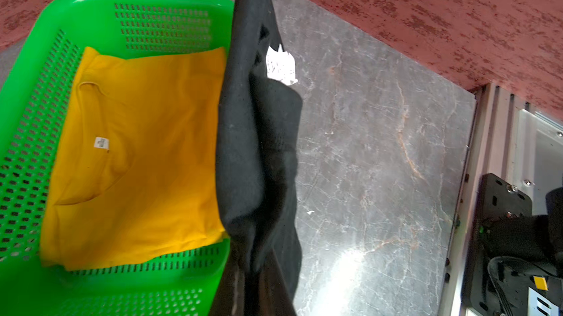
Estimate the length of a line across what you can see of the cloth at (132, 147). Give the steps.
Physical span ≈ 27.2 cm
Edges: (132, 263), (133, 59)
Span in pixels = sqrt((133 - 132)^2 + (263 - 59)^2) = 204 px
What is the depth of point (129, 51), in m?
0.363
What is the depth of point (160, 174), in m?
0.290
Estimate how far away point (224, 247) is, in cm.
27.9
